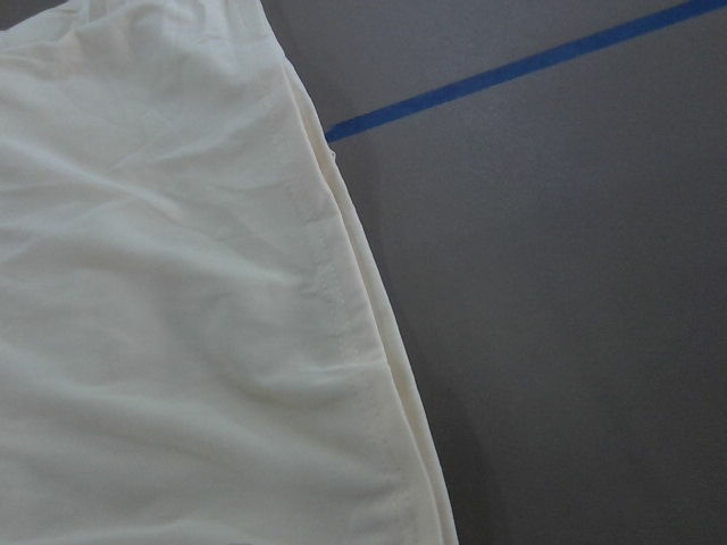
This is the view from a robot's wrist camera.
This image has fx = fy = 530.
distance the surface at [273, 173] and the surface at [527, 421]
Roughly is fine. 0.17 metres
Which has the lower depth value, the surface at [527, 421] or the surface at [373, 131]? The surface at [527, 421], I think.
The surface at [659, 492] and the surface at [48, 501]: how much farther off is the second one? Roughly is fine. 0.04 metres more distance.
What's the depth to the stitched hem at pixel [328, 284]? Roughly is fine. It's roughly 0.25 metres from the lens.
